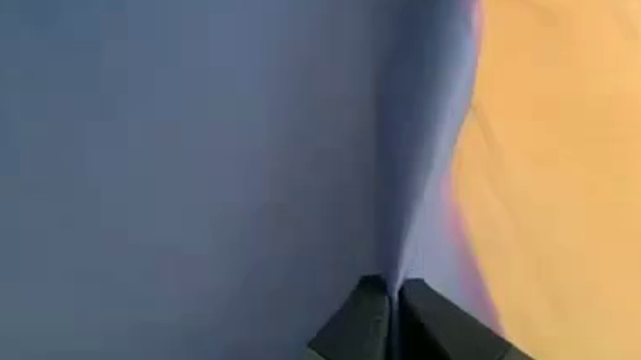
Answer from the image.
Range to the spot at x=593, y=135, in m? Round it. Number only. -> 0.13
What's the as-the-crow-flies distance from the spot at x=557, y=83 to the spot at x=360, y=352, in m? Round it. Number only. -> 0.10
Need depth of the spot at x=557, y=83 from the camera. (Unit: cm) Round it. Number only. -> 14
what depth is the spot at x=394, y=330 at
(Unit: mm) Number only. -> 89
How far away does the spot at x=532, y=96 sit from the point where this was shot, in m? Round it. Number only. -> 0.14
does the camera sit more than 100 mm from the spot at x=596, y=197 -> Yes
